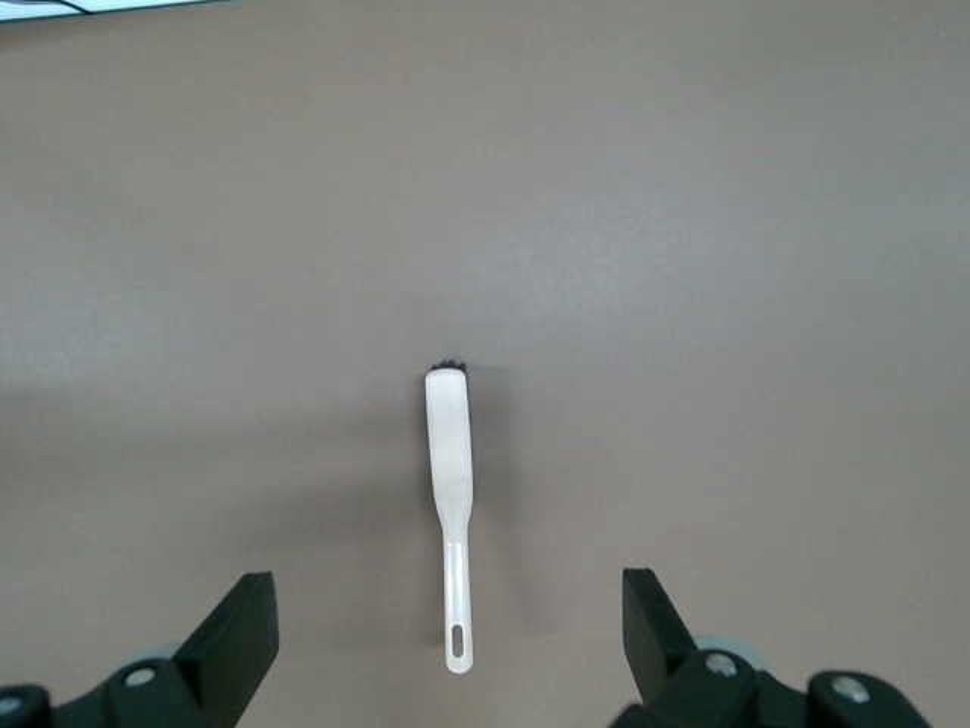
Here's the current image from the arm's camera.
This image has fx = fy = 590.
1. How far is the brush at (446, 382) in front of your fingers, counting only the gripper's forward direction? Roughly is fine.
about 15 in
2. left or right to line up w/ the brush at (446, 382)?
left
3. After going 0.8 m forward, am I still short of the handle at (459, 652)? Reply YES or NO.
NO
